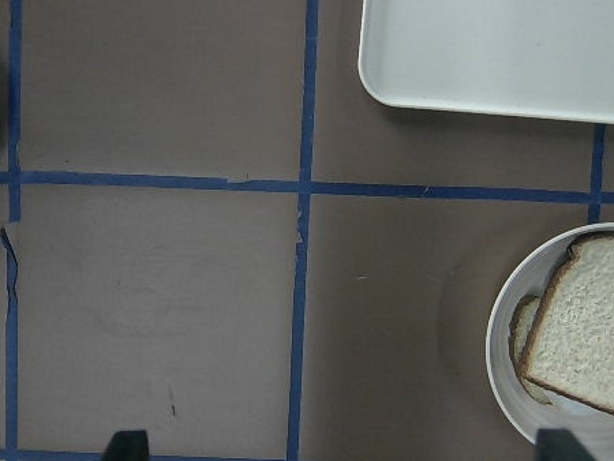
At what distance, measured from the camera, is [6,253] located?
1.707ft

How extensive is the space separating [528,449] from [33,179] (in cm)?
47.5

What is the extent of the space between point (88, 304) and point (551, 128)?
41.1 centimetres

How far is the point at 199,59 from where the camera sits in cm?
51.1

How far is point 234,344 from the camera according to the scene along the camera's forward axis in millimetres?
533

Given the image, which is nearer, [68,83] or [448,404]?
[68,83]

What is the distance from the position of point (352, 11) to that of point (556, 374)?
0.328 meters

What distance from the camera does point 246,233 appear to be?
0.525 meters

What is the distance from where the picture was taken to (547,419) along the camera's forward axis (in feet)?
1.746

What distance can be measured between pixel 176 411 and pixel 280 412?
88 millimetres

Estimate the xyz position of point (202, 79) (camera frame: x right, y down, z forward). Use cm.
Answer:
(-8.5, -12.3, 51.3)

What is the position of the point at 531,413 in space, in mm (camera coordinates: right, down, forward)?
(183, 150, 527)

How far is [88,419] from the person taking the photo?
0.535 meters

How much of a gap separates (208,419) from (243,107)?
0.868 ft

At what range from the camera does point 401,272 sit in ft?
1.744

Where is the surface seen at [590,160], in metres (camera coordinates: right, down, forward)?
(0.233, -0.058, 0.529)

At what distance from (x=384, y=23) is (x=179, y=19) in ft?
0.544

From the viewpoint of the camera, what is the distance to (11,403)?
1.744 ft

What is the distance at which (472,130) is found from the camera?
0.523 meters
